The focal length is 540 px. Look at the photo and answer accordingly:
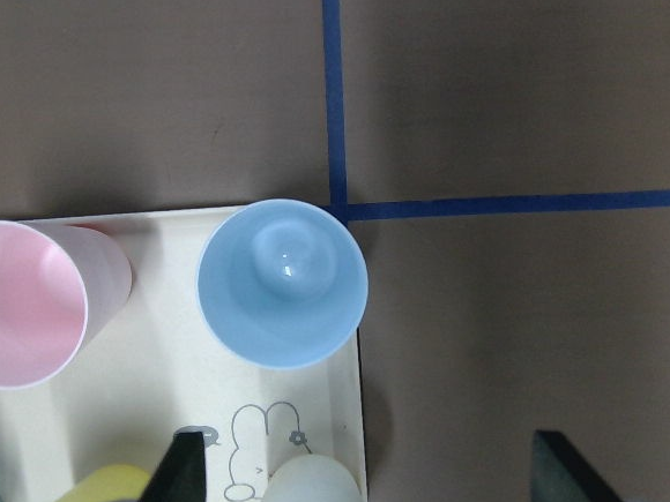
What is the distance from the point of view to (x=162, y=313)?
0.323 meters

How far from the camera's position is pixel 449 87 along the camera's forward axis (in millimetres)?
311

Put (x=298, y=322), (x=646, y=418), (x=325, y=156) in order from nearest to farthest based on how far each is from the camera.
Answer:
(x=298, y=322) → (x=325, y=156) → (x=646, y=418)

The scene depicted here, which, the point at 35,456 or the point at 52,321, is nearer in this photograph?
the point at 52,321

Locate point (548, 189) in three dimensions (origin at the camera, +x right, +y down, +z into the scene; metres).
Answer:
(0.126, -0.036, 0.318)

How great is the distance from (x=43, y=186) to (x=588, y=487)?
0.314 m

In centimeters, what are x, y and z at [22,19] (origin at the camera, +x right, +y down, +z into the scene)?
(-17.8, -13.3, 30.4)

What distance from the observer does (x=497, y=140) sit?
31.4 cm

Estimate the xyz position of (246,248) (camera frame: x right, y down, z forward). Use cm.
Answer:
(-5.0, -0.1, 30.5)

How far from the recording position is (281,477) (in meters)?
0.307

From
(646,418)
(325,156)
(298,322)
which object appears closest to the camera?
(298,322)

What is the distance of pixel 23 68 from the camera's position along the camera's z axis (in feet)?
1.006

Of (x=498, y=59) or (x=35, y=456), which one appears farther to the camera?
(x=35, y=456)

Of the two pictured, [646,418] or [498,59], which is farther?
[646,418]

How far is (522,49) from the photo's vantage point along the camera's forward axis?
0.309 metres

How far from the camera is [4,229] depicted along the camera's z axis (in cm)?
24.6

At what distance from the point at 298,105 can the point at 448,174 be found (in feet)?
0.318

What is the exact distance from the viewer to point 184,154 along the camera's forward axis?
0.313 metres

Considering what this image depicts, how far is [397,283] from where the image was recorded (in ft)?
1.064

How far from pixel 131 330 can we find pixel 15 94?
153 millimetres

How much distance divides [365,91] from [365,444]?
216mm

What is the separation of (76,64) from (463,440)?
12.73 inches
